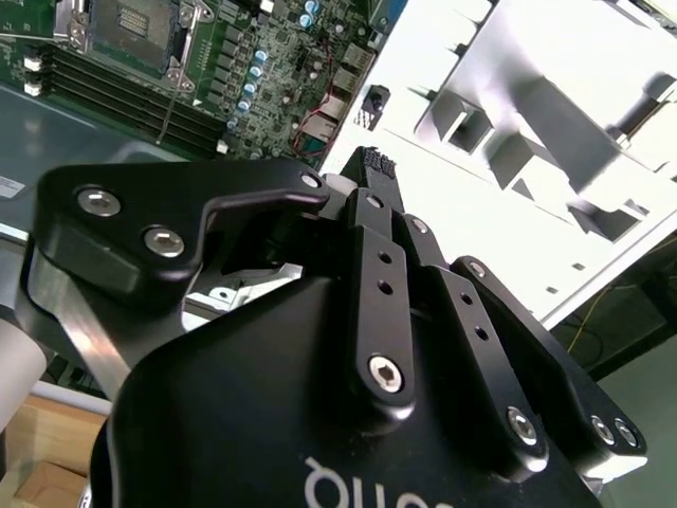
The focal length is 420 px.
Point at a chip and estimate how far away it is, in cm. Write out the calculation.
Pixel: (132, 31)
Endpoints: (92, 37), (175, 37)
Span in pixels = 175 - 92 = 83 px
Actual span ≈ 6.2 cm
Distance = focal length × actual span / span in pixels = 420 × 6.2 / 83 = 31.4 cm
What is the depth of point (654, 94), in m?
0.320
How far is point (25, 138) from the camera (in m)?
0.301
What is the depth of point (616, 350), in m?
1.732
